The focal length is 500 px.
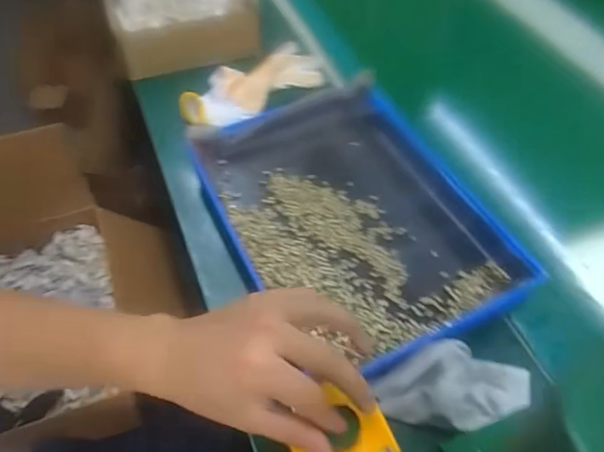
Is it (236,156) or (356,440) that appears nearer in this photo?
(356,440)

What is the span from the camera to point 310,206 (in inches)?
21.49

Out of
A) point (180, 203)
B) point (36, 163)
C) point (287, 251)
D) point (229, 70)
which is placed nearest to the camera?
point (287, 251)

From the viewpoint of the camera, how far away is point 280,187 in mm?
563

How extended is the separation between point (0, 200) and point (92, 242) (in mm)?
249

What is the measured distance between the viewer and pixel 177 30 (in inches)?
27.61

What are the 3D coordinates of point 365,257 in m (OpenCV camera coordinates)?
(0.063, 0.031, 0.503)

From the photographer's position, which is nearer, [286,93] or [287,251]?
[287,251]

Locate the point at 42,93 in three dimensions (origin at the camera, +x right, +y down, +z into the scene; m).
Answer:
(-0.969, -0.498, 1.883)

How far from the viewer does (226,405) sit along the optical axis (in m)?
0.327

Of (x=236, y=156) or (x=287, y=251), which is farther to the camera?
(x=236, y=156)

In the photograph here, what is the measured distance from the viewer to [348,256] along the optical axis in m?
0.502

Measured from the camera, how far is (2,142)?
1053 mm

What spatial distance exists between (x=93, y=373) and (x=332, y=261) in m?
0.236

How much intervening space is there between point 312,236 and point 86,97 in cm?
181.9

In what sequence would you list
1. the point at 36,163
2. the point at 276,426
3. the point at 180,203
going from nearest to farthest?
the point at 276,426 → the point at 180,203 → the point at 36,163

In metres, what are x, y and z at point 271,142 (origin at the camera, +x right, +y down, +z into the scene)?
(-0.037, -0.102, 0.611)

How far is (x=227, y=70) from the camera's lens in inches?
27.22

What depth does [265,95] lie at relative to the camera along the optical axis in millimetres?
689

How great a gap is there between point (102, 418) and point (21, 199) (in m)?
0.590

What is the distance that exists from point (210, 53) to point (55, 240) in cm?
61.2

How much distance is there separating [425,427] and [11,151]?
1.023 m

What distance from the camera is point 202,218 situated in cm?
53.7
